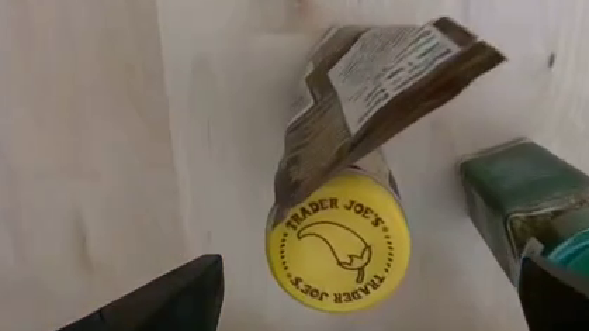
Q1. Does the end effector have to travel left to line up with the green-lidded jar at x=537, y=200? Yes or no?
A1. no

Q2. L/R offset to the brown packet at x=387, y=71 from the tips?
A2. right by 9 mm

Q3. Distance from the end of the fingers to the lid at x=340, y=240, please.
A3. 36 mm

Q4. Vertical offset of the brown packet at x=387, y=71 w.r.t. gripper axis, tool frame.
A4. up by 40 mm

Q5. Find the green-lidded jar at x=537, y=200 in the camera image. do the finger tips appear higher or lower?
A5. lower

